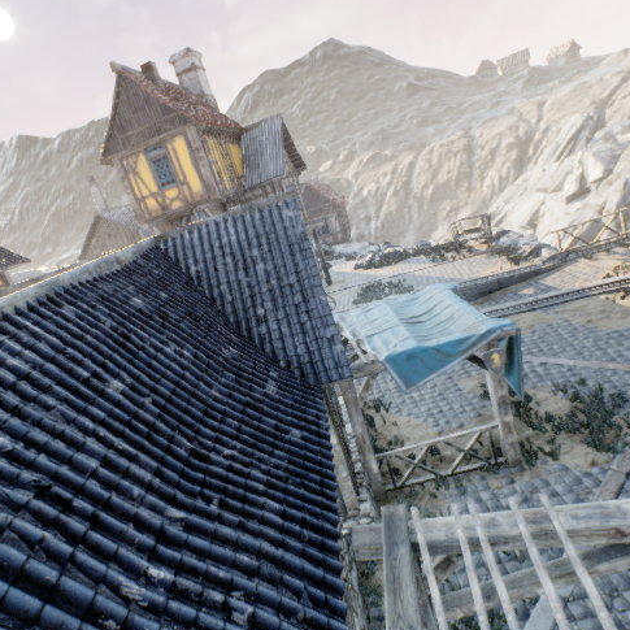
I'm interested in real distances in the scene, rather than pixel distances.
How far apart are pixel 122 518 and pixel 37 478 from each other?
2.17ft

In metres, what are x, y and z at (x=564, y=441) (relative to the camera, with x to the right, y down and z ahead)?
(5.08, 2.58, 9.11)

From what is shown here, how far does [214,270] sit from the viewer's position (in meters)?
7.90

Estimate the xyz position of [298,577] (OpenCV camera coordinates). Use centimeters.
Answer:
(-15, 210, 338)

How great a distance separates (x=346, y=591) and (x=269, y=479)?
3509 millimetres

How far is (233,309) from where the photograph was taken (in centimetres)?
761

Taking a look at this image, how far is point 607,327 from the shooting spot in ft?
41.4

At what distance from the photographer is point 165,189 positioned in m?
17.4

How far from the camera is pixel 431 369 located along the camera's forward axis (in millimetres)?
7960

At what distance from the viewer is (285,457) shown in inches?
184

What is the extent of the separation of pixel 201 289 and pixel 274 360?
207 centimetres

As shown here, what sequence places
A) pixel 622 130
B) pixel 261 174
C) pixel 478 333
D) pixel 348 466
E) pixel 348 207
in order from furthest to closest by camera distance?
pixel 348 207
pixel 622 130
pixel 261 174
pixel 348 466
pixel 478 333

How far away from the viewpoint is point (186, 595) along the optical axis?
2.73m

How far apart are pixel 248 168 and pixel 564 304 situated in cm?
1537

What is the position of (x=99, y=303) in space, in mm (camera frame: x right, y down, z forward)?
(-2781, -153, 5113)

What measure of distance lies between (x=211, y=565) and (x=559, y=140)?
57.3m

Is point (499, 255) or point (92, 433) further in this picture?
point (499, 255)

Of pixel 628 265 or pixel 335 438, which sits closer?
pixel 335 438

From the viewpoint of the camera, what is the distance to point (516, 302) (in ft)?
51.1

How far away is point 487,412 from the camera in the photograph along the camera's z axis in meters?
10.6

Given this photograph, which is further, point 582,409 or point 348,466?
point 582,409

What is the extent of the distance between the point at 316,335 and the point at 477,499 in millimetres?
4511

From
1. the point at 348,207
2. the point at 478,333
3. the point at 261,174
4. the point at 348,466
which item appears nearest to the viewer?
the point at 478,333
